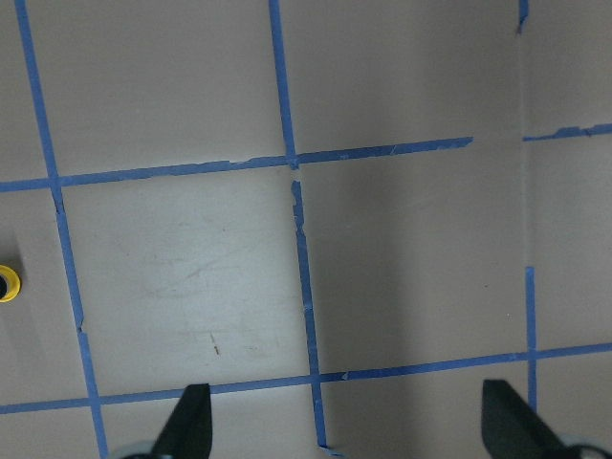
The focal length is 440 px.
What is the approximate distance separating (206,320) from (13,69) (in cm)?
31.1

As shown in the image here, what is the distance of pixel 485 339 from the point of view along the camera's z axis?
487mm

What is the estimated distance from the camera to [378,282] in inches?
18.63

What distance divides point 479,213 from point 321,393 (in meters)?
0.259

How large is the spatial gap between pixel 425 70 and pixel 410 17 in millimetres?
52

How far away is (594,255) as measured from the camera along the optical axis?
47.7 centimetres

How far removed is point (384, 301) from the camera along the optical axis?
477mm

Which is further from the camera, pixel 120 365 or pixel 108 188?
pixel 120 365

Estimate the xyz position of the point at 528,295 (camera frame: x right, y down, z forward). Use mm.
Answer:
(238, 70, 481)

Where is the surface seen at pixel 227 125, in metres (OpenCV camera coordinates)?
(-0.081, -0.105, 0.443)

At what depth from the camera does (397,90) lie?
44.3 centimetres

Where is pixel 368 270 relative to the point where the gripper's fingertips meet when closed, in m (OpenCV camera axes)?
(0.051, -0.016, 0.310)

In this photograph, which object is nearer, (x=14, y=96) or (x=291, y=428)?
(x=14, y=96)

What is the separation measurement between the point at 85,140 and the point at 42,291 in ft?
0.539

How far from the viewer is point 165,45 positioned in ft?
1.408

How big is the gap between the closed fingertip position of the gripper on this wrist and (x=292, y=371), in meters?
0.340

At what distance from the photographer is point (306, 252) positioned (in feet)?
1.527

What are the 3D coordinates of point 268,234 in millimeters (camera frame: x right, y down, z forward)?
(-42, 4, 461)

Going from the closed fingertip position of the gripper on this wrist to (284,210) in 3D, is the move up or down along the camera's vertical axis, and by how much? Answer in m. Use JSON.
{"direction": "up", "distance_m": 0.079}

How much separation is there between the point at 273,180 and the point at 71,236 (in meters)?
0.216

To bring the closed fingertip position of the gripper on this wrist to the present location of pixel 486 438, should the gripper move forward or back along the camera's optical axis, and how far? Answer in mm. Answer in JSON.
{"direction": "back", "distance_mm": 19}

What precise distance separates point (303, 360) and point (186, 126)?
27.5 centimetres

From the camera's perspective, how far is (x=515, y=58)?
443 mm

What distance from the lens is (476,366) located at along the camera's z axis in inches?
19.36
